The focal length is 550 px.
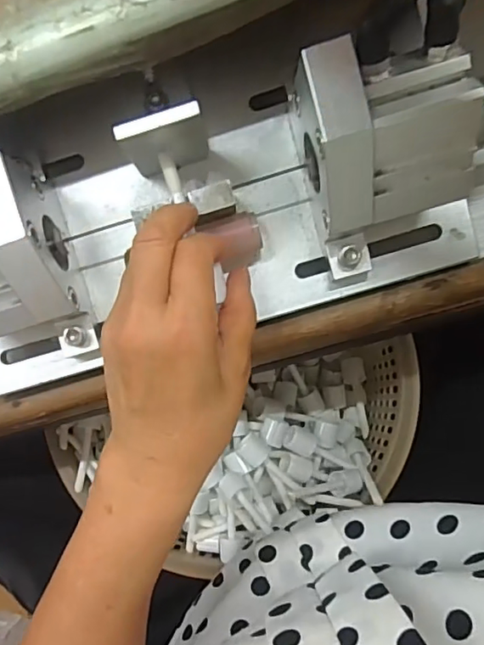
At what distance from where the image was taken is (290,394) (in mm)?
490

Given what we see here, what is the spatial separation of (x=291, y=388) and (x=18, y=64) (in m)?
0.342

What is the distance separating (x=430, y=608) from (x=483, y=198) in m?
0.221

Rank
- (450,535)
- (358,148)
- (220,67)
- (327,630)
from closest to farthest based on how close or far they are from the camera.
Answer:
(327,630)
(358,148)
(450,535)
(220,67)

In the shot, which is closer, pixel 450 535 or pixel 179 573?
pixel 450 535

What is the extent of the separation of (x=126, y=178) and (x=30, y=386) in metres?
0.125

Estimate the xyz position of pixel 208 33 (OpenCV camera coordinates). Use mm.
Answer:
(-15, -117, 239)

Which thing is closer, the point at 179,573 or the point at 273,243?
the point at 273,243

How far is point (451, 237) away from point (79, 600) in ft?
0.836

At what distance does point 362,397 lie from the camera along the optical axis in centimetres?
50.9

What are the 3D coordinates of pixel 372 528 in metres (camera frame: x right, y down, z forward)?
(0.070, 0.114, 0.295)

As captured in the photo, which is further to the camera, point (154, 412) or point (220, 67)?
point (220, 67)

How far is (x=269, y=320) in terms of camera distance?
0.986 ft

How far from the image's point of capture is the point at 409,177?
0.255 metres

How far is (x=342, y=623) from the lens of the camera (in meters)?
0.200

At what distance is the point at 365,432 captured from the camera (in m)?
0.494

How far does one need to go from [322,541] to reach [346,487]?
0.471ft

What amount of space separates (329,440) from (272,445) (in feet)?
0.158

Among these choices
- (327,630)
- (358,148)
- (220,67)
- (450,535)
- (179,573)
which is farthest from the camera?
(179,573)

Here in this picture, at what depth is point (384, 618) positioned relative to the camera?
193 mm

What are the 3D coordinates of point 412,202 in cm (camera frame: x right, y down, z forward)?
(7.7, -5.2, 26.4)

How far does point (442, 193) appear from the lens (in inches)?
10.31

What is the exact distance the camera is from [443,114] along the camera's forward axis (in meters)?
0.237
